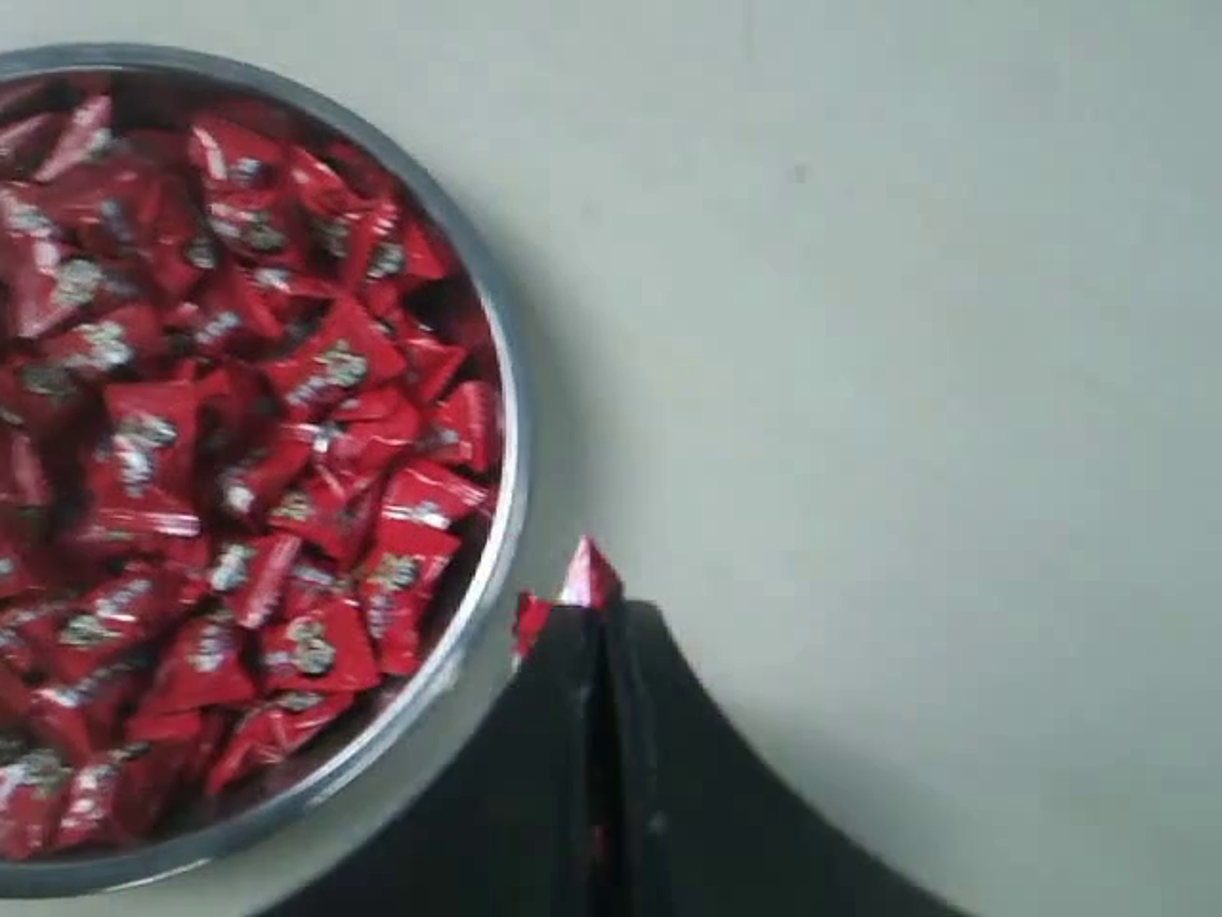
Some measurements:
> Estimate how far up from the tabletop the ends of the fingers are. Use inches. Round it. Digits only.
8
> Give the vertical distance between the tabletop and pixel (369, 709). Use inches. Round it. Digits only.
1
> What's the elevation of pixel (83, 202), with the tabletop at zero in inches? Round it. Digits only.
1
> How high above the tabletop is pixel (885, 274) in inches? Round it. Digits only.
0
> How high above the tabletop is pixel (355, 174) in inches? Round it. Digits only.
1
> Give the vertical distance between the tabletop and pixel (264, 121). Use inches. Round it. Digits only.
1
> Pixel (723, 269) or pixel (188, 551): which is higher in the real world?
pixel (188, 551)
